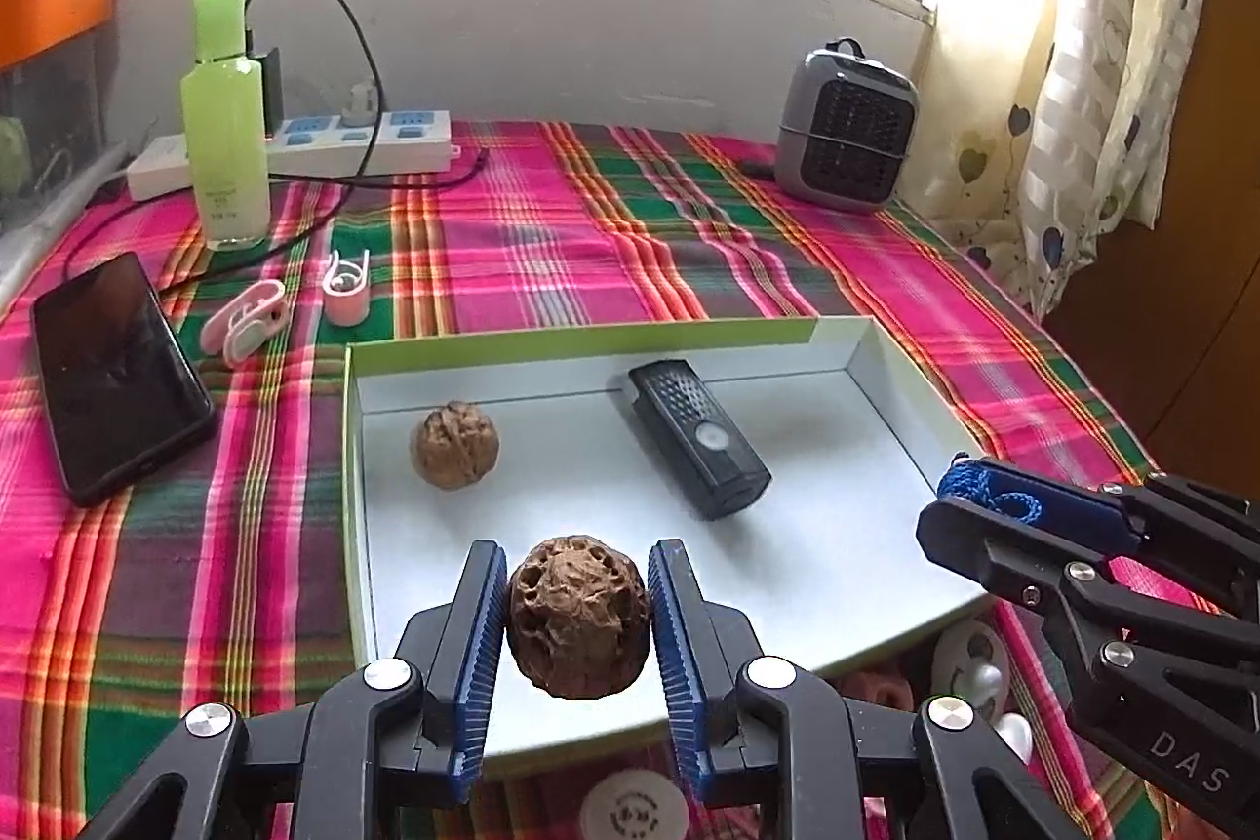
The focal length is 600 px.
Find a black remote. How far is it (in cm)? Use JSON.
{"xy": [708, 453], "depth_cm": 20.5}
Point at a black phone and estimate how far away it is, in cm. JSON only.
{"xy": [128, 400], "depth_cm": 20.0}
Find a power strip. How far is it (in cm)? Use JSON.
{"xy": [415, 140], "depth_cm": 38.1}
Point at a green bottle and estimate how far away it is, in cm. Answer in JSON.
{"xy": [220, 92], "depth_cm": 24.2}
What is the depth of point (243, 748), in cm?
6.3
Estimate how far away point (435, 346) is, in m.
0.213
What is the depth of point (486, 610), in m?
0.097
